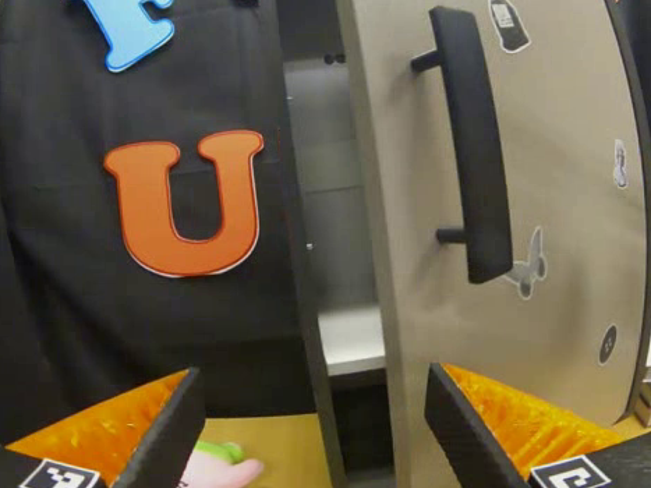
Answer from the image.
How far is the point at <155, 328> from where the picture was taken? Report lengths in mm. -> 797 mm
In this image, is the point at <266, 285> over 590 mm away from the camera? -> yes
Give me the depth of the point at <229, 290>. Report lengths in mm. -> 795 mm
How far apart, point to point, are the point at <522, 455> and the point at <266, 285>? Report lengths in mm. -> 722 mm
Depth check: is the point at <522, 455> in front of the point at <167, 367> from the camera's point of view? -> yes
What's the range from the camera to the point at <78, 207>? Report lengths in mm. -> 757 mm
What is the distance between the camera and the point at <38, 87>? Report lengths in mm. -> 723 mm
